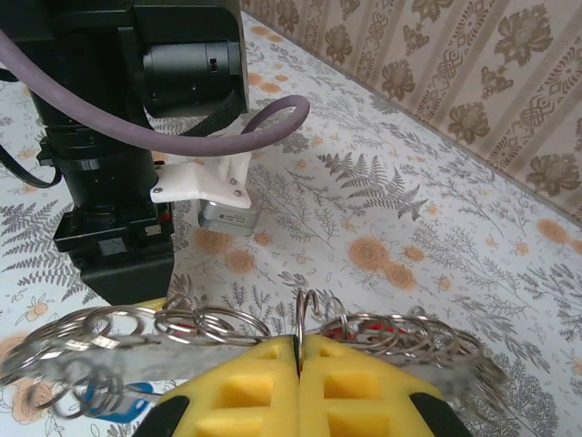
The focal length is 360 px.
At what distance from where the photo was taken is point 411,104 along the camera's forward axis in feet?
2.030

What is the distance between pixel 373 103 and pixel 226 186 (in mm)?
418

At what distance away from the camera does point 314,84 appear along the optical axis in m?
0.608

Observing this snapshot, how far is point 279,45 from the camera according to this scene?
0.677m

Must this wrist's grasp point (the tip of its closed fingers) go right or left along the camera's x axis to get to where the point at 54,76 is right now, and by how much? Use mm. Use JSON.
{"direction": "left", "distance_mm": 115}

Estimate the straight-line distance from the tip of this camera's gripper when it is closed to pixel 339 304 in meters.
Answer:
0.272

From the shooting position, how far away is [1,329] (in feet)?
0.977

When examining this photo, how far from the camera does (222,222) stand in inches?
10.35

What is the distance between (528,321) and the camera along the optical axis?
0.375 metres

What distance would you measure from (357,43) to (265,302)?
0.514 m

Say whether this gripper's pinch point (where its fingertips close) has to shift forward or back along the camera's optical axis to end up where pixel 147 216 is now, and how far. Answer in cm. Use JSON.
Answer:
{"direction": "forward", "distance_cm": 13.2}

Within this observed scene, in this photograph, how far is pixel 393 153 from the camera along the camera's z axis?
1.709ft

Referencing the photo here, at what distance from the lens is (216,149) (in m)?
0.140

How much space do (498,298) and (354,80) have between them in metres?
0.443

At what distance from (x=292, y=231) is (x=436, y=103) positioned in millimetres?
362

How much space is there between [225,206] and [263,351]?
18.3 centimetres

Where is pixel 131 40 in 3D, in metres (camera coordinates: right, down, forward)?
(-0.078, -0.086, 0.169)

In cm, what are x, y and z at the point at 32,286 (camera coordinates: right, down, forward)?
(-24.1, 6.3, 32.4)

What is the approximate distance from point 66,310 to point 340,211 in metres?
0.301

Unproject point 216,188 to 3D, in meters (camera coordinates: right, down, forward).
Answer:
(-0.055, -0.021, 0.253)

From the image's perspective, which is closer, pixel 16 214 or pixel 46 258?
pixel 46 258

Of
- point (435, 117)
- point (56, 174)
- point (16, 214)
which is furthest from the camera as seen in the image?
point (435, 117)

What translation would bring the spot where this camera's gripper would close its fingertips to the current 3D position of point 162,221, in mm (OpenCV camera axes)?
(-89, -33, 145)

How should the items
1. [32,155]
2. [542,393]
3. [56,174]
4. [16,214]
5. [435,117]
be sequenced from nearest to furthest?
1. [56,174]
2. [542,393]
3. [16,214]
4. [32,155]
5. [435,117]

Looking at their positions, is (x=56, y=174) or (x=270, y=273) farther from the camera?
(x=270, y=273)

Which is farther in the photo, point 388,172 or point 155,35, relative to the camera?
point 388,172

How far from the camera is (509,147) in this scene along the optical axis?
53.5cm
